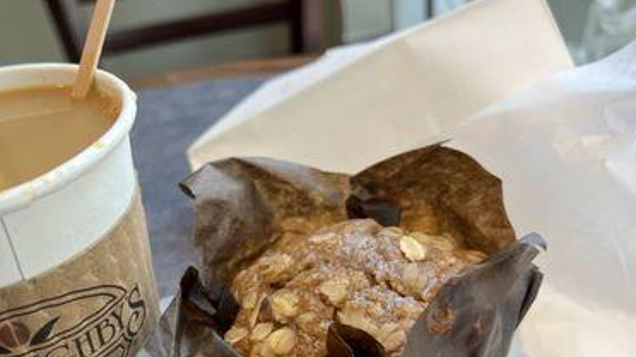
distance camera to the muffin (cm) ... 35.1
